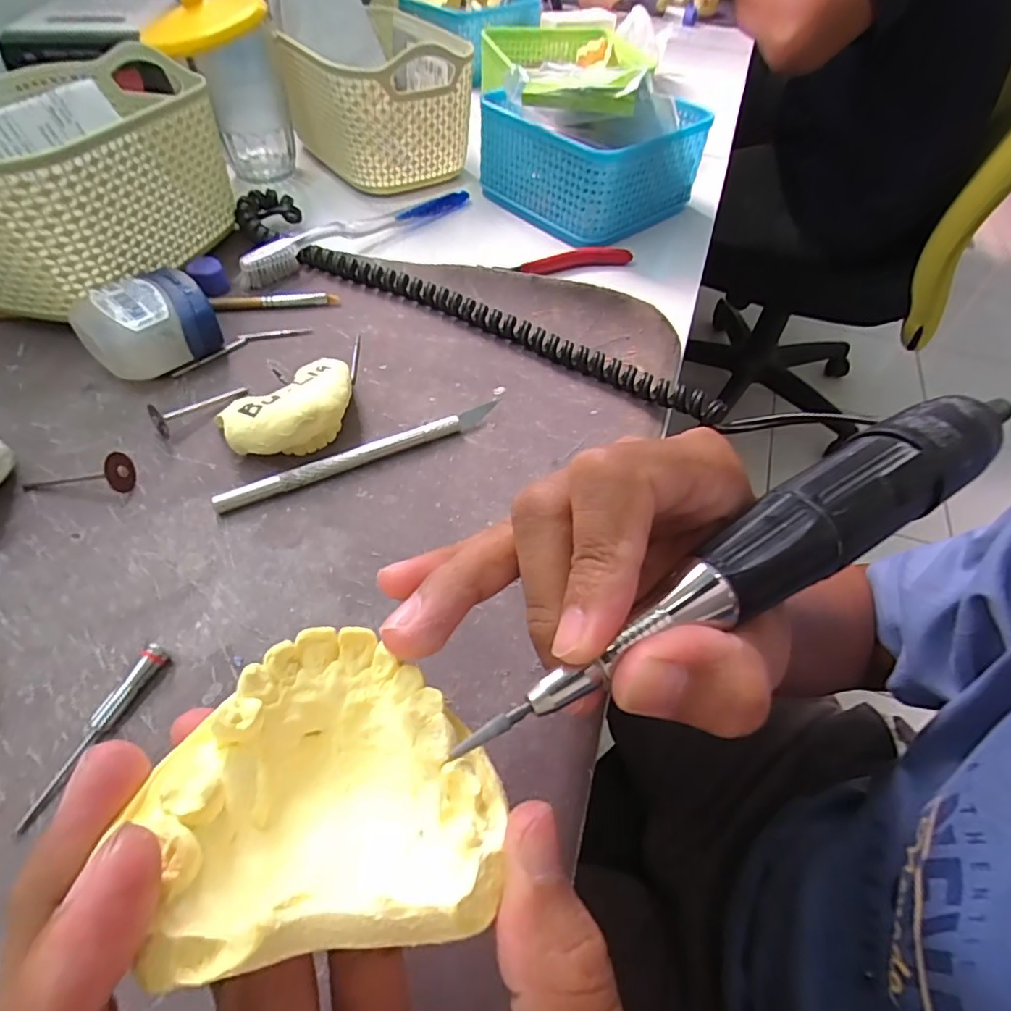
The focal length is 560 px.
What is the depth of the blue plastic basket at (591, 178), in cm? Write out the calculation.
Opposite edges: (481, 162), (697, 173)
True size parallel to the image plane ≈ 16.4 cm
Apparent size = sqrt((697 - 481)^2 + (173 - 162)^2) = 216 px
Distance = focal length * true size / apparent size = 560 * 16.4 / 216 = 42.5 cm
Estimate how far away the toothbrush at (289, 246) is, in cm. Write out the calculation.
Opposite edges: (241, 278), (462, 190)
True size parallel to the image plane ≈ 16.4 cm
Apparent size = sqrt((462 - 241)^2 + (278 - 190)^2) = 238 px
Distance = focal length * true size / apparent size = 560 * 16.4 / 238 = 38.6 cm
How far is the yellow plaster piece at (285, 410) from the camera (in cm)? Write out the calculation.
Opposite edges: (225, 442), (351, 377)
True size parallel to the image plane ≈ 6.7 cm
Apparent size = sqrt((351 - 225)^2 + (442 - 377)^2) = 142 px
Distance = focal length * true size / apparent size = 560 * 6.7 / 142 = 26.4 cm
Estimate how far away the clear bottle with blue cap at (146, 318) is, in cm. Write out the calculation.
Opposite edges: (86, 350), (206, 297)
True size parallel to the image plane ≈ 6.8 cm
Apparent size = sqrt((206 - 86)^2 + (350 - 297)^2) = 131 px
Distance = focal length * true size / apparent size = 560 * 6.8 / 131 = 29.1 cm
